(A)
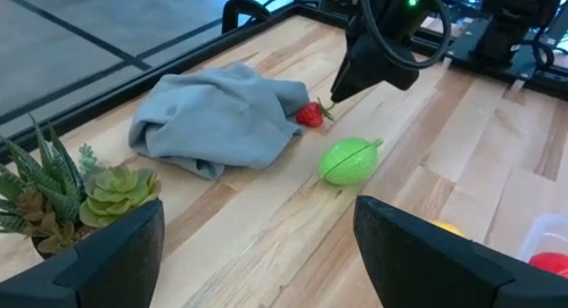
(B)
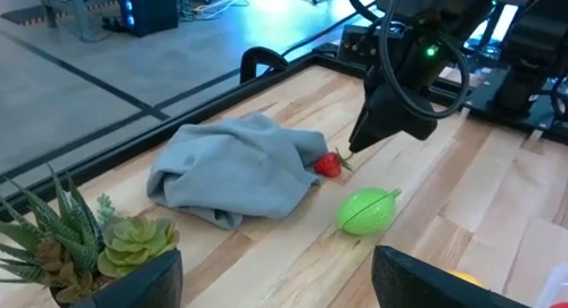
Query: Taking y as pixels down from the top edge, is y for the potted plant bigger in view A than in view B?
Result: no
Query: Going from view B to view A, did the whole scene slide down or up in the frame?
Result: up
